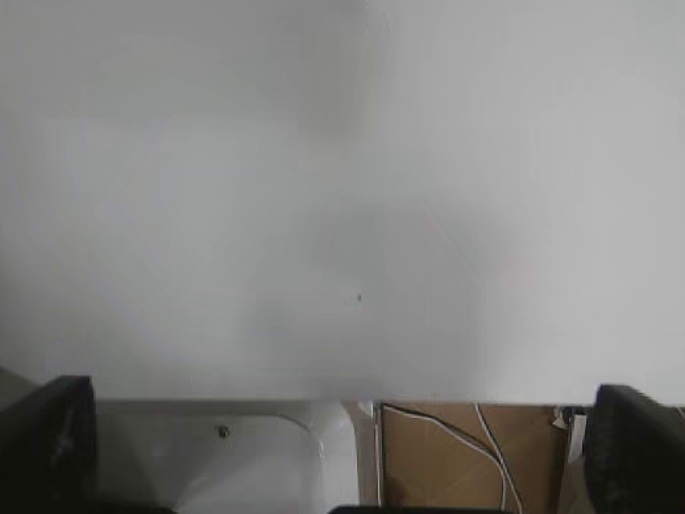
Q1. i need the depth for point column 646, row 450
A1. 103 millimeters

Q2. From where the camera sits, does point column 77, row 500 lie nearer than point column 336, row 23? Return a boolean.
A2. true

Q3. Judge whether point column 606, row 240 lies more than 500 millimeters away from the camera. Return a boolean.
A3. false

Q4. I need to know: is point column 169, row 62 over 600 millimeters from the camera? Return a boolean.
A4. false

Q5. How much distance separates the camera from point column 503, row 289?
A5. 272 millimeters

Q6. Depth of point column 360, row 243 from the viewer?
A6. 271 millimeters

